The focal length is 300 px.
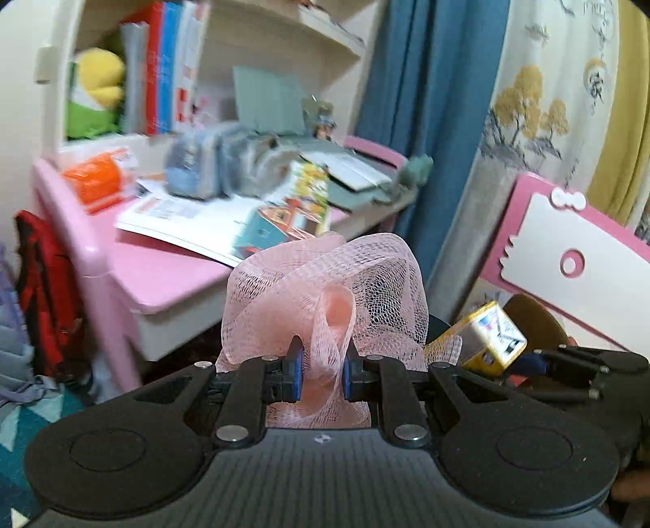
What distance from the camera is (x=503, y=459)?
44 mm

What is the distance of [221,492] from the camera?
0.040m

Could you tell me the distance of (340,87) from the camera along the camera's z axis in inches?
42.75

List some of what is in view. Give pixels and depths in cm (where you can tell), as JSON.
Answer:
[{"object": "pink chair", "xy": [569, 260], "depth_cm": 83.5}, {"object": "pink mesh net", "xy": [325, 280]}]

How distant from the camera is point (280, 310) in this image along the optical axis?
0.138 metres

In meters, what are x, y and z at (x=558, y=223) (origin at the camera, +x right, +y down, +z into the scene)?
(0.845, -0.161, 0.838)

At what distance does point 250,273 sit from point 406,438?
11.3cm

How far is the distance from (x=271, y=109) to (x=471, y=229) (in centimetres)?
81.0

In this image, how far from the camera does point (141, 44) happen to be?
0.362 meters

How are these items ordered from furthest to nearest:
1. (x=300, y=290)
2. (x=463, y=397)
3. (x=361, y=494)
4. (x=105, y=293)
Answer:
(x=105, y=293), (x=300, y=290), (x=463, y=397), (x=361, y=494)

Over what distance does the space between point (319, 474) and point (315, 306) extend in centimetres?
9.2

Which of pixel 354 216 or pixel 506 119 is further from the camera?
pixel 506 119

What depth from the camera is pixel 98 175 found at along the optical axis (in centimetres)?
35.0

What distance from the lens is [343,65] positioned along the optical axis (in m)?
1.038

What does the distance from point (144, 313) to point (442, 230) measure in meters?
1.118

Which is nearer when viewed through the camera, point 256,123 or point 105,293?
point 105,293

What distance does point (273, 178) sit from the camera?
47.1 centimetres

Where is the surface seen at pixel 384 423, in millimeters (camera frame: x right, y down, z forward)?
(14, 36, 62)
